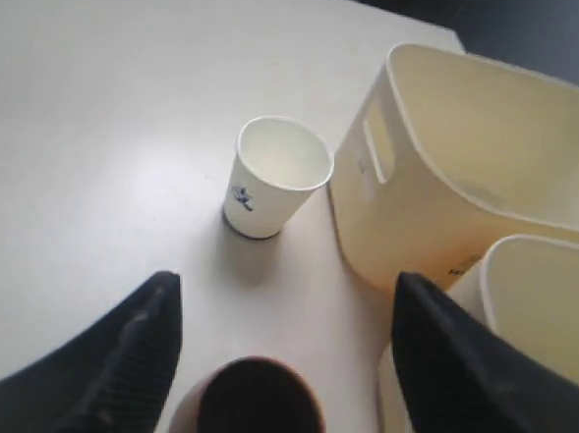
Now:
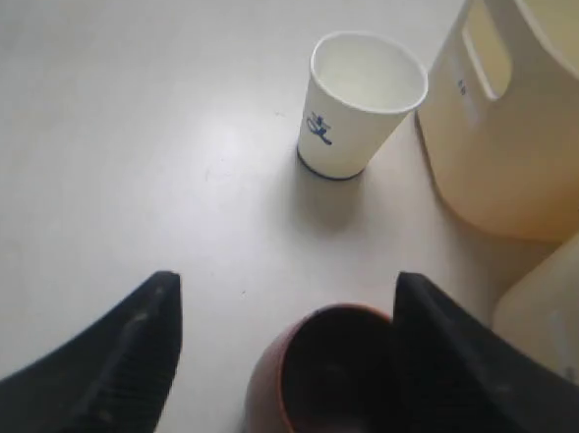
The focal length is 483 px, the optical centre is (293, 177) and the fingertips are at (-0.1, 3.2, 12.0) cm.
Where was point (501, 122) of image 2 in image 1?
[388, 202]
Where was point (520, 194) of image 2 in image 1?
[404, 260]
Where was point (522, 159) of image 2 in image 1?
[404, 232]
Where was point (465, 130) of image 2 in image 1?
[363, 203]
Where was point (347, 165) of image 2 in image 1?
[265, 228]
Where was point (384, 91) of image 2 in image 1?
[298, 170]
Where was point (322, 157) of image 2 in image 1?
[244, 220]
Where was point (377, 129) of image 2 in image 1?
[291, 202]
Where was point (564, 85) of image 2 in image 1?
[431, 181]
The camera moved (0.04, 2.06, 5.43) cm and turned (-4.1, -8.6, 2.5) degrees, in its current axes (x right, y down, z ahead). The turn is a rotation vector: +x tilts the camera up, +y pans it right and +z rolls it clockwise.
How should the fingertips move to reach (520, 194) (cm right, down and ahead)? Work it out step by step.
Same point in image 1: (404, 260)
Lens distortion: small
Corrected for the turn = (404, 260) rotated by (4.1, 8.6, -2.5) degrees = (485, 221)
Shift in x = 485 − 520 = -35 px
Pixels from centre = 485 − 293 = 192 px
Depth = (focal length × move right − pixels from centre × move ahead) ÷ shift = (483 × 0.04 − 192 × 5.43) ÷ (-35) = (19.32 − 1042.56) ÷ (-35) = -1023.24 ÷ (-35) = 29.2 cm
Right of the camera ≈ 13.5 cm
Down from the camera ≈ 1.1 cm
Offset = (right, down, depth) − fingertips = (13.5, 1.1, 29.2) − (-0.1, 3.2, 12.0) = (13.6, -2.1, 17.2) cm
Between the fingers? no
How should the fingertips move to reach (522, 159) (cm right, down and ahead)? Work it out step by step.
Same point in image 1: (404, 232)
Lens distortion: small
Corrected for the turn = (404, 232) rotated by (4.1, 8.6, -2.5) degrees = (485, 192)
Shift in x = 485 − 522 = -37 px
Pixels from centre = 485 − 293 = 192 px
Depth = (focal length × move right − pixels from centre × move ahead) ÷ shift = (483 × 0.04 − 192 × 5.43) ÷ (-37) = (19.32 − 1042.56) ÷ (-37) = -1023.24 ÷ (-37) = 27.7 cm
Right of the camera ≈ 12.9 cm
Down from the camera ≈ -1.0 cm
Offset = (right, down, depth) − fingertips = (12.9, -1.0, 27.7) − (-0.1, 3.2, 12.0) = (13.0, -4.2, 15.7) cm
Between the fingers? no
